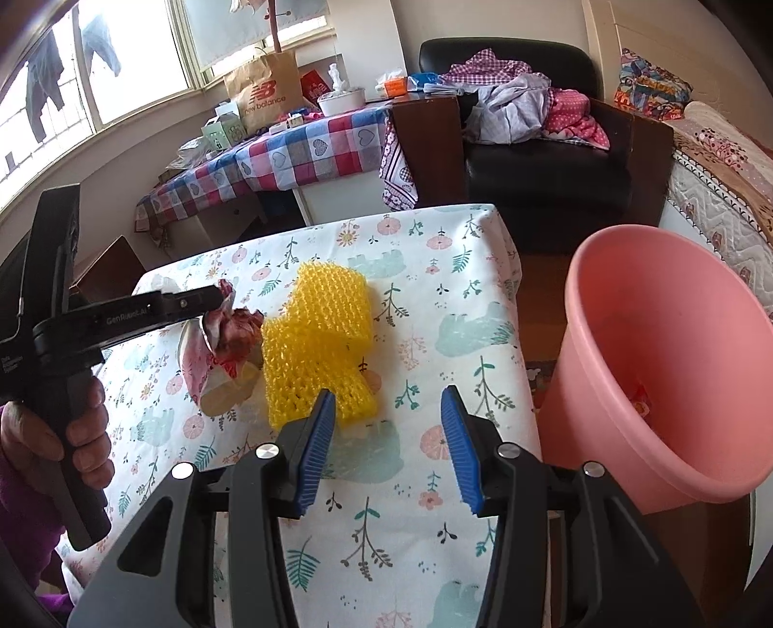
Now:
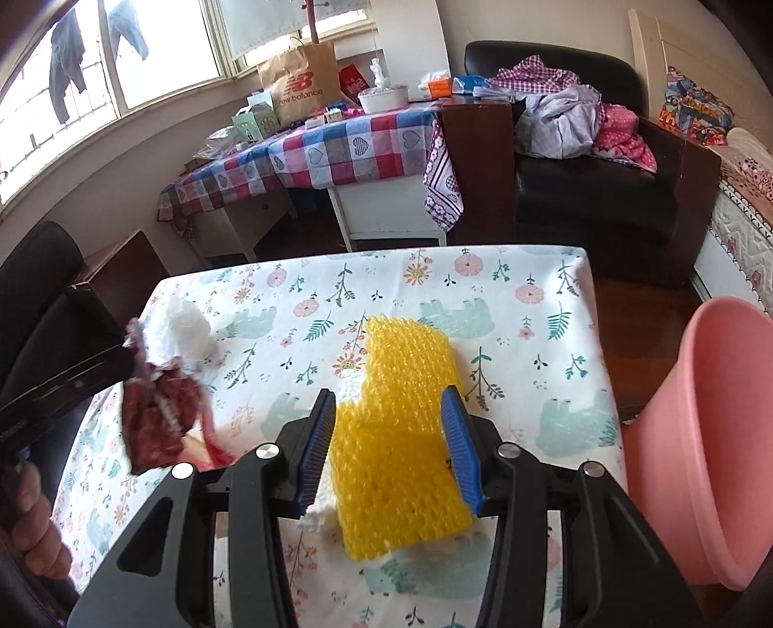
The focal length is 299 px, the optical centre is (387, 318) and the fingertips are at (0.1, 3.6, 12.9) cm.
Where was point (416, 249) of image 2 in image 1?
[347, 220]
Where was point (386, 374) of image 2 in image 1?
[306, 295]
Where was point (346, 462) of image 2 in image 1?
[274, 355]
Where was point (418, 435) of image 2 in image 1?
[325, 331]
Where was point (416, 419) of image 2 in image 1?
[325, 321]
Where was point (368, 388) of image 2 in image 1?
[291, 303]
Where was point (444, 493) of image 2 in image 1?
[350, 381]
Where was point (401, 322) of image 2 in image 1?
[324, 265]
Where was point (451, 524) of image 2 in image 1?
[356, 405]
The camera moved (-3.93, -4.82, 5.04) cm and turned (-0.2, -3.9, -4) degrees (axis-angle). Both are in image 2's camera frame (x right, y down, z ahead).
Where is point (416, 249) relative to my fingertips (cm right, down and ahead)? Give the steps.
Same point in image 1: (347, 220)
Lens distortion: small
Corrected for the turn = (347, 220) rotated by (0.2, 3.9, 4) degrees = (374, 218)
Shift in x = 374 - 416 = -42 px
Pixels from centre = 374 - 387 = -13 px
Depth = (focal length · move right - pixels from centre · move ahead) / shift = (299 · (-3.93) - (-13) · 5.04) / (-42) = (-1175.07 - (-65.52)) / (-42) = -1109.55 / (-42) = 26.4 cm
Right of the camera ≈ 2.6 cm
Down from the camera ≈ -6.3 cm
From the fingertips = (right, down, depth) - fingertips = (2.6, -6.3, 26.4) - (0.1, 3.6, 12.9) = (2.5, -9.9, 13.5) cm
Would the fingertips close on that exact spot? no
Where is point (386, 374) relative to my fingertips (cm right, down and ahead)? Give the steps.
Same point in image 1: (306, 295)
Lens distortion: small
Corrected for the turn = (306, 295) rotated by (0.2, 3.9, 4) degrees = (329, 290)
Shift in y = 290 - 374 = -84 px
Pixels from centre = 290 - 318 = -28 px
Depth = (focal length · move down - pixels from centre · move ahead) / shift = (299 · (-4.82) - (-28) · 5.04) / (-84) = (-1441.18 - (-141.12)) / (-84) = -1300.06 / (-84) = 15.5 cm
Right of the camera = (x - centre x) · depth / focal length = (386 - 387) · 15.5 / 299 = -0.1 cm
Down from the camera = (y - centre y) · depth / focal length = (374 - 318) · 15.5 / 299 = 2.9 cm
From the fingertips = (right, down, depth) - fingertips = (-0.1, 2.9, 15.5) - (0.1, 3.6, 12.9) = (-0.2, -0.7, 2.6) cm
Would the fingertips close on that exact spot? no
